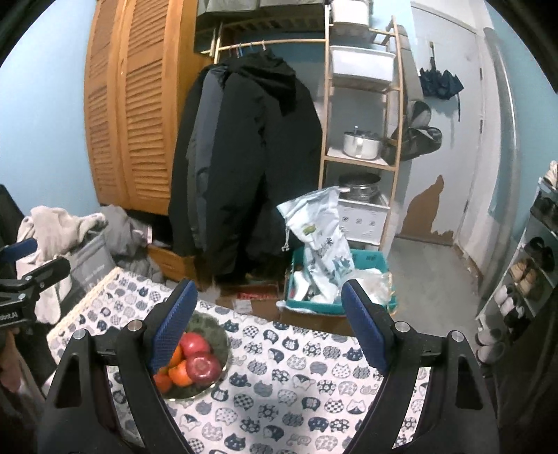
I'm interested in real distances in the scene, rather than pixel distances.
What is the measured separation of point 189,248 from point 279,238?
13.73 inches

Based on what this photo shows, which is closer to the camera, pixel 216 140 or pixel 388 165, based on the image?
pixel 216 140

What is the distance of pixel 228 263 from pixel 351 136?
2.146 ft

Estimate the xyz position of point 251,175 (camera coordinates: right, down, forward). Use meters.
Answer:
(-0.053, -0.151, 0.629)

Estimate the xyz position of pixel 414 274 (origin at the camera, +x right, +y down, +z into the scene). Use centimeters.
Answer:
(95.6, 32.1, 116.6)

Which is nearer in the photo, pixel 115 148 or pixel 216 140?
pixel 216 140

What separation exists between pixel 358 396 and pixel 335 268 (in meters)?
0.398

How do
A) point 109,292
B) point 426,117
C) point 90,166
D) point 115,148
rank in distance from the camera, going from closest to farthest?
point 109,292, point 426,117, point 115,148, point 90,166

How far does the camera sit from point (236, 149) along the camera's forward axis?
0.600m

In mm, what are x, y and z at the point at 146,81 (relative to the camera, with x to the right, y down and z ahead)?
(-487, -569, 606)

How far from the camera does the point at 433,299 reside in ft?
3.157

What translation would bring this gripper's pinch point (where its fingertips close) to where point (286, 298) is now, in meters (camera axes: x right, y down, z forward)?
(0.052, 0.188, 0.518)

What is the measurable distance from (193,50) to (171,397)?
105.7 cm

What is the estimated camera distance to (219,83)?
586 millimetres

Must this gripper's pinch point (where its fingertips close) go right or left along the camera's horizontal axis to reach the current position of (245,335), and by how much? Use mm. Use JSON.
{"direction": "left", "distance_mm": 58}

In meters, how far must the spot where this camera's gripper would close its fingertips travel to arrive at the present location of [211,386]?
0.335

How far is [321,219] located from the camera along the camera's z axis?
67.5 cm

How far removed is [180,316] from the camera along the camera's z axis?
8.6 centimetres

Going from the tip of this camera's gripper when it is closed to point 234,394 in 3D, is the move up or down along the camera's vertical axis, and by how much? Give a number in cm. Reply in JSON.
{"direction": "down", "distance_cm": 29.2}

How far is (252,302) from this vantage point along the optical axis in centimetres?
83.4

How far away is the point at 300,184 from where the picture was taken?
0.712 meters

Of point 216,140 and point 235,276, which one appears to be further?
point 235,276

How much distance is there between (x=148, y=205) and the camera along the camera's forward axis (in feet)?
2.914

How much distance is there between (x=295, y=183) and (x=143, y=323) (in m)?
0.664

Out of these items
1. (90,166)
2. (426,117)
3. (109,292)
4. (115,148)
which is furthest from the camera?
(90,166)

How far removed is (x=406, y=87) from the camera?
0.581m

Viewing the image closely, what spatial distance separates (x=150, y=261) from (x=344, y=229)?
97.3cm
